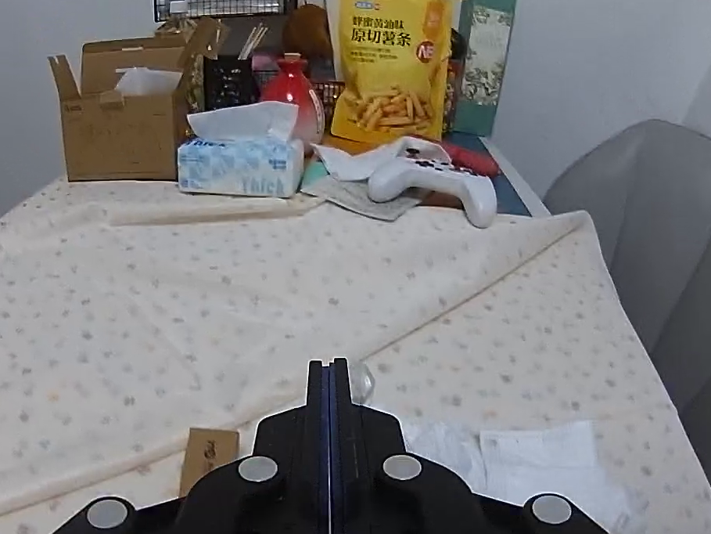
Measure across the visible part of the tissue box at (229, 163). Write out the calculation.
True span ≈ 14.5 cm
Opposite edges: (178, 161), (302, 168)
Span in pixels = sqrt((302 - 178)^2 + (168 - 161)^2) = 124 px
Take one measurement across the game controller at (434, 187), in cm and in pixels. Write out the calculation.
True span ≈ 14.8 cm
Opposite edges: (373, 173), (496, 203)
Span in pixels = sqrt((496 - 373)^2 + (203 - 173)^2) = 127 px
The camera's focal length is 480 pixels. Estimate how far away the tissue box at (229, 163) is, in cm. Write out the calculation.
Depth = focal length * true span / span in pixels = 480 * 14.5 / 124 = 56.1 cm
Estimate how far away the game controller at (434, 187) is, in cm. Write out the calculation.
Depth = focal length * true span / span in pixels = 480 * 14.8 / 127 = 55.9 cm
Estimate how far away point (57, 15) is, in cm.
91.9
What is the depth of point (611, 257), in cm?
60.3
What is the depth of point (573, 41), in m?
0.856
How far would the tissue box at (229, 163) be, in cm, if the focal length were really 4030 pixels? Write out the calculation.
Depth = focal length * true span / span in pixels = 4030 * 14.5 / 124 = 471.2 cm
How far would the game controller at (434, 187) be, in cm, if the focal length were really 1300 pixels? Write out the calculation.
Depth = focal length * true span / span in pixels = 1300 * 14.8 / 127 = 151.5 cm
